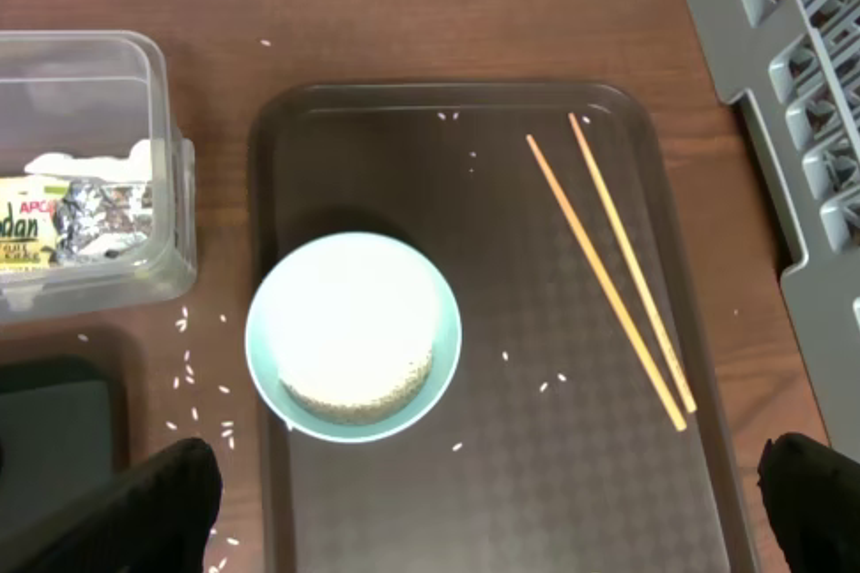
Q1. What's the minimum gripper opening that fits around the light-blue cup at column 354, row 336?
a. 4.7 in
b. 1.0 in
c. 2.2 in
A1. a. 4.7 in

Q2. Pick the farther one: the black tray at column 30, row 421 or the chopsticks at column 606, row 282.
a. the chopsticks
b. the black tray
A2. a. the chopsticks

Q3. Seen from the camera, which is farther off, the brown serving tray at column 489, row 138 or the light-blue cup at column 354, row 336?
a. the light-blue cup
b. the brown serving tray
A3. b. the brown serving tray

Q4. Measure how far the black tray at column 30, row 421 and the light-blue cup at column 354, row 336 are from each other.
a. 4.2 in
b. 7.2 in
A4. b. 7.2 in

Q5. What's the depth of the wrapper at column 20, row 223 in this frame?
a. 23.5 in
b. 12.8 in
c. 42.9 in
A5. b. 12.8 in

